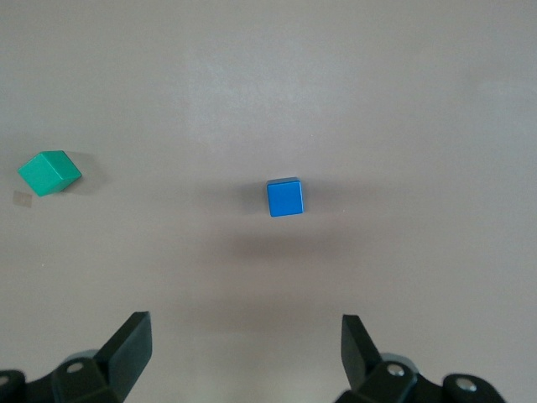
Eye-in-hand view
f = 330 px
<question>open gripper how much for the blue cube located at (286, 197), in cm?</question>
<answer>It measures about 5.0 cm.</answer>
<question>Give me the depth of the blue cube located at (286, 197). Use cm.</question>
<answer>Approximately 47.8 cm.</answer>
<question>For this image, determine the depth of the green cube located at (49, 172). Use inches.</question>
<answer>About 18.4 in from the camera.</answer>
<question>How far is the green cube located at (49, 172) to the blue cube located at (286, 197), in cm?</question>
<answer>Just about 34.7 cm.</answer>
